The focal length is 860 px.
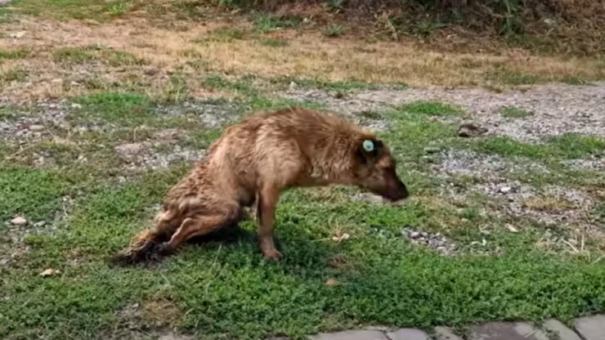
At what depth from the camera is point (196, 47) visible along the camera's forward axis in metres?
10.5

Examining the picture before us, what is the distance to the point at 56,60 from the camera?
901 cm

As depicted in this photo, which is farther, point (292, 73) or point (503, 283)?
point (292, 73)

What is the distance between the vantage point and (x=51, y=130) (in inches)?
251

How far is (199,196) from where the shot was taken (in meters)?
4.27

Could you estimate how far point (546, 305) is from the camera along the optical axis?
3979mm

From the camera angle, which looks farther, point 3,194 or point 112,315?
point 3,194

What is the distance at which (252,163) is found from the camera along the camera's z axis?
13.9ft

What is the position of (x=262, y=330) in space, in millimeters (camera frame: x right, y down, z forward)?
(-169, 671, 3594)

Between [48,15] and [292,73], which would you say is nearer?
[292,73]

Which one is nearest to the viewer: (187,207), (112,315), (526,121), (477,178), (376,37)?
(112,315)

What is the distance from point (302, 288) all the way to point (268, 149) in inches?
27.9

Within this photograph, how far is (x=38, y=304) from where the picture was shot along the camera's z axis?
367cm

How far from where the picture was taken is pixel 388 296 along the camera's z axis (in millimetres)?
3934

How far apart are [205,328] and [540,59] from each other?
9437mm

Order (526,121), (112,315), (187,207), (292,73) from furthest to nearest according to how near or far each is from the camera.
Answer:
(292,73) > (526,121) > (187,207) > (112,315)

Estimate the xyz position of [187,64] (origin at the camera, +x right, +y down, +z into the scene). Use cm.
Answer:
(-124, -115, 931)

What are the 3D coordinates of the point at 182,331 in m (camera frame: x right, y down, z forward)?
(-0.49, 0.67, 3.55)

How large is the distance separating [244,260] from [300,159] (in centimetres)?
56

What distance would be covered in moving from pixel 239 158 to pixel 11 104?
3.48 metres

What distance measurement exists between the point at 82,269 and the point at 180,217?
535 millimetres

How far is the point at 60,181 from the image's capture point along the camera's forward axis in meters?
5.20

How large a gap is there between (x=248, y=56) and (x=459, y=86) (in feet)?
8.24
